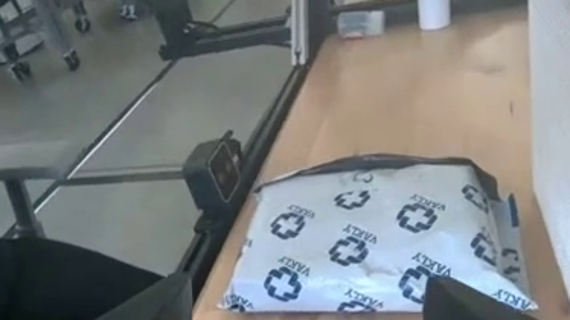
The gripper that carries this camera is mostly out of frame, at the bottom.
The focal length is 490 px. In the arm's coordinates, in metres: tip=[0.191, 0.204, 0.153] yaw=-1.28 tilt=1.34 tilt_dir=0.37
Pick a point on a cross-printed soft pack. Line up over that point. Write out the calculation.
Cross-printed soft pack: pixel (380, 253)
Going straight down, the gripper lands: below the image
Offset right in the image ≈ 0.028 m
Offset up in the image ≈ 0.156 m
Image right, in the arm's axes = (cos(yaw), sin(yaw)) = (cos(-1.28), sin(-1.28)) = (0.287, -0.958)
Image up, in the arm's axes = (-sin(yaw), cos(yaw)) = (0.958, 0.287)
Move = offset right × image right + offset up × image up = 0.028 × (0.287, -0.958) + 0.156 × (0.958, 0.287) = (0.157, 0.018) m
New position = tip + move = (0.191, 0.204) + (0.157, 0.018) = (0.348, 0.222) m
Distance to move = √(0.157² + 0.018²) = 0.158 m
Already lined up (within 0.02 m)? 0.158 ≥ 0.02, so no
